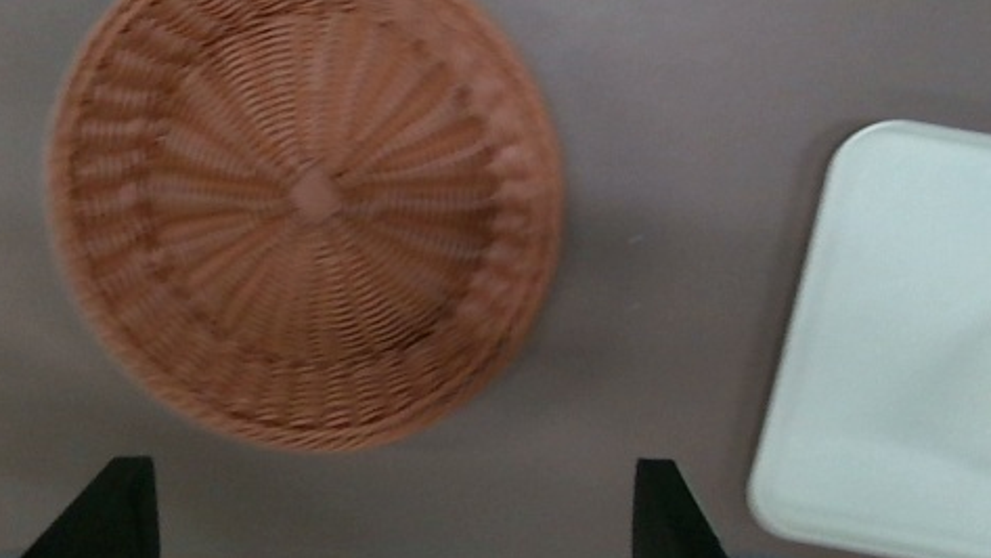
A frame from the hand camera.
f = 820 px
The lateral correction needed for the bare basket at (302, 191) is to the left.
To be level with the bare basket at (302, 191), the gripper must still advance 339 mm.
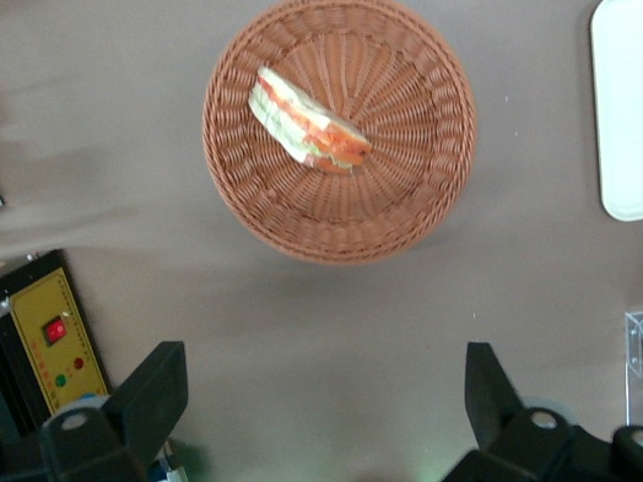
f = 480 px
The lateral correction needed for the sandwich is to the left.
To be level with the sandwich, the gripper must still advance 333 mm.
